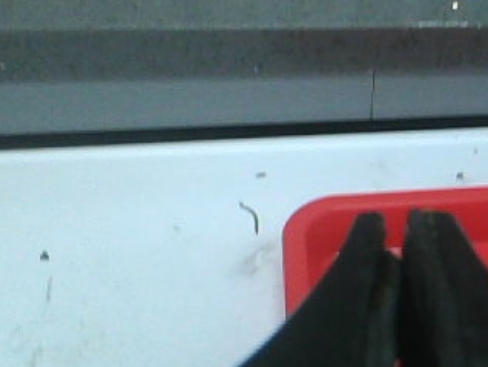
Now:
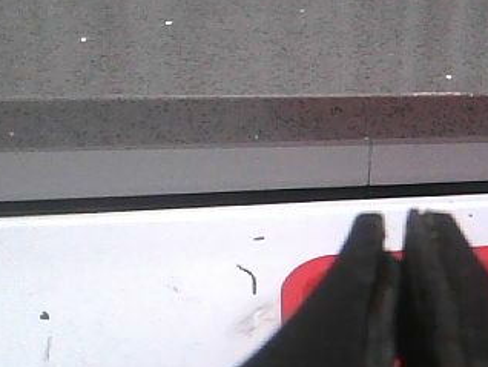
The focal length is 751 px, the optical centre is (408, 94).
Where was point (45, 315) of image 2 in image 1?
[45, 255]
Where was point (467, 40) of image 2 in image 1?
out of view
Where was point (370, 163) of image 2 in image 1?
[373, 97]
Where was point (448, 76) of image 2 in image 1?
[455, 3]
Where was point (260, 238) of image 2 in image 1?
[261, 175]
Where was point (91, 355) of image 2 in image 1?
[92, 296]
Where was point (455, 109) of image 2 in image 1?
[461, 42]
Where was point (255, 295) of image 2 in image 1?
[257, 235]
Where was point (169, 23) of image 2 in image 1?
out of view
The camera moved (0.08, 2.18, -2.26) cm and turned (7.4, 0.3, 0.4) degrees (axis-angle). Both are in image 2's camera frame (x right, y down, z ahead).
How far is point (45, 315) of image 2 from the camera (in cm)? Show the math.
Match in image 1: (45, 255)
Lens distortion: small
Corrected for the turn = (45, 255) rotated by (-7.4, -0.3, -0.4) degrees = (28, 363)
Disparity in y = 363 - 315 = 48 px
Pixels from centre = 363 - 94 = 269 px
Depth = (focal length · move down - pixels from centre · move ahead) / disparity = (751 · 2.18 - 269 · (-2.26)) / 48 = (1637.18 - (-607.94)) / 48 = 2245.12 / 48 = 46.8 cm
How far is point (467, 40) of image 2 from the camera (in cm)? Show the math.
Match in image 1: out of view, so can't triangulate
Depth ≈ 70.7 cm
